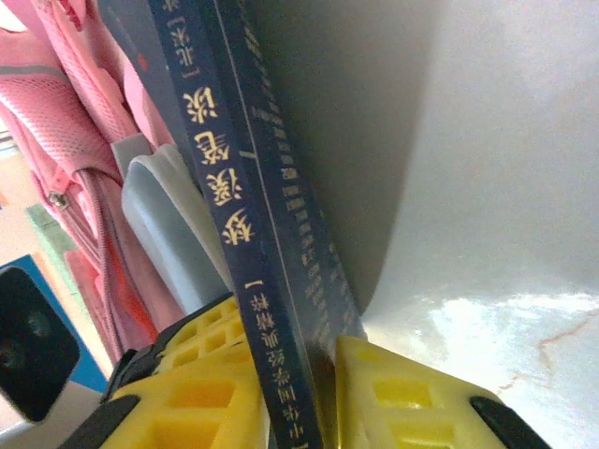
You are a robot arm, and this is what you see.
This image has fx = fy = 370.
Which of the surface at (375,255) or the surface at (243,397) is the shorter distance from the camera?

The surface at (243,397)

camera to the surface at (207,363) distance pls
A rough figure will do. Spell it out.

Three inches

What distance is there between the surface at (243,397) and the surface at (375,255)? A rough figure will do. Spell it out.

Three inches

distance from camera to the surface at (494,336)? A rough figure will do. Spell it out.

Four inches

